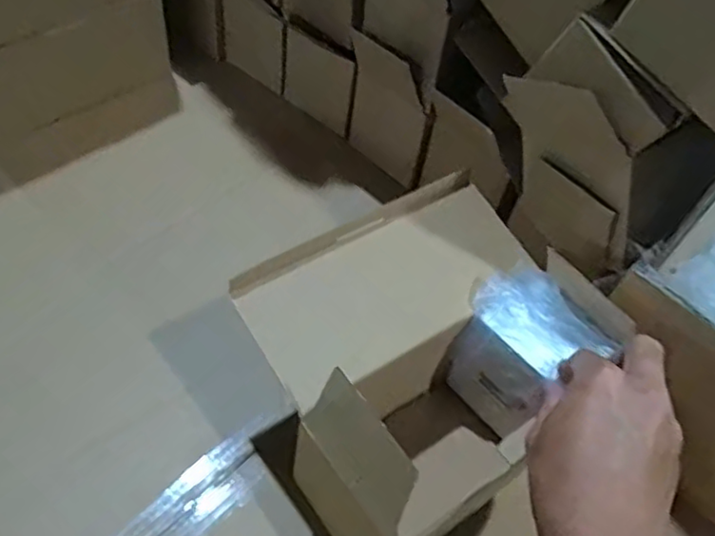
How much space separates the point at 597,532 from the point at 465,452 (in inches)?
7.19

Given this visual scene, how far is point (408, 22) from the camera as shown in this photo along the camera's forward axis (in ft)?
1.744

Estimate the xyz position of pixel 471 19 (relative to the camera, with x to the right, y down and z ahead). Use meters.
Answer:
(0.086, -0.189, 0.485)

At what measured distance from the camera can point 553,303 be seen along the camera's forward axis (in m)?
0.438

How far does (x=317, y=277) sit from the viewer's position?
0.429m

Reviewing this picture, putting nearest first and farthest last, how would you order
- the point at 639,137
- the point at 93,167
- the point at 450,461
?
the point at 639,137
the point at 450,461
the point at 93,167

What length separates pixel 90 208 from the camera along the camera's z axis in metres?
0.624

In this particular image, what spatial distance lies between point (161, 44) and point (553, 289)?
0.476m

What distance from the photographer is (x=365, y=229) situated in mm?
442

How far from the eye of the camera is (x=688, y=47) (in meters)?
0.370

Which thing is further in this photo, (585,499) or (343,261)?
(343,261)

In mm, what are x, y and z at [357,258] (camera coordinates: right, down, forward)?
(-1, -7, 443)

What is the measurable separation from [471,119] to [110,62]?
0.359 metres

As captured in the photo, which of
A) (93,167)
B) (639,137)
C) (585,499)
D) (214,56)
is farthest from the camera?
(214,56)

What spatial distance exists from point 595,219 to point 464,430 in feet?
0.607

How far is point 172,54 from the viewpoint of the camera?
27.05 inches

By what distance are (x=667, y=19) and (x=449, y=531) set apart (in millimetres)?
346

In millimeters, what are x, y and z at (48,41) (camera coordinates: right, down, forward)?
(-290, -213, 579)

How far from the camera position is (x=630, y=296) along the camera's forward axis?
16.36 inches

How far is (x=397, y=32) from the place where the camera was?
54.1cm

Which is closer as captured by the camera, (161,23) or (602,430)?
(602,430)

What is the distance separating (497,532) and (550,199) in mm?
245

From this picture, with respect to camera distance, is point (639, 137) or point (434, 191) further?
point (434, 191)
